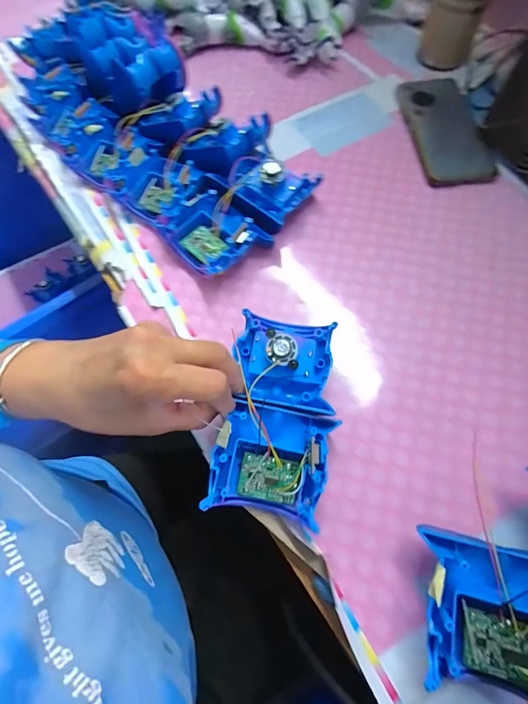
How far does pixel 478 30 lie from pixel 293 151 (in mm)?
290

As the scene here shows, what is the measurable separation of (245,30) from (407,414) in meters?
0.546

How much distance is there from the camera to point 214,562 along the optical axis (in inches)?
15.26

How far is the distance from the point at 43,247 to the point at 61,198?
528 mm

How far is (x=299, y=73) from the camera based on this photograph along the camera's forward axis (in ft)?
1.530

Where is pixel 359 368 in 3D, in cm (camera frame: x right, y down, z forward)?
(8.5, 1.5, 31.1)

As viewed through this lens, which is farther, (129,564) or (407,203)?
(407,203)

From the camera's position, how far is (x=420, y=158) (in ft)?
1.334

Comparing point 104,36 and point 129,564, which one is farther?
point 104,36

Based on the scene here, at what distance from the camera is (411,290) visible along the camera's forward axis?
0.342m

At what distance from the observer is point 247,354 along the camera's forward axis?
306 millimetres

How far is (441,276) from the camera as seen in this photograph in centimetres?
34.7

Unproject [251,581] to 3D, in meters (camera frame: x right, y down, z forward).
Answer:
(-0.013, 0.242, 0.370)

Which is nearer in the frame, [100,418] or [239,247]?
[100,418]

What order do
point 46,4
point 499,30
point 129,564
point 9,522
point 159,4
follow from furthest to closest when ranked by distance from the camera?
point 46,4, point 159,4, point 499,30, point 129,564, point 9,522

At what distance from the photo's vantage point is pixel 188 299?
0.353 metres

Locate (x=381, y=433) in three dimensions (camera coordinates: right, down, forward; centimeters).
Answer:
(9.8, 6.9, 29.4)

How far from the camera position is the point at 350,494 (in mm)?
273

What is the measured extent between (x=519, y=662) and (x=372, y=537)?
0.319ft

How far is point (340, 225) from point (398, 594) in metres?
0.331

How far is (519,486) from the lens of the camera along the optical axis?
26.8cm

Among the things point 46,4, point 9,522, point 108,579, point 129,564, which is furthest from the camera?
point 46,4

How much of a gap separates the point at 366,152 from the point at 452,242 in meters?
0.149
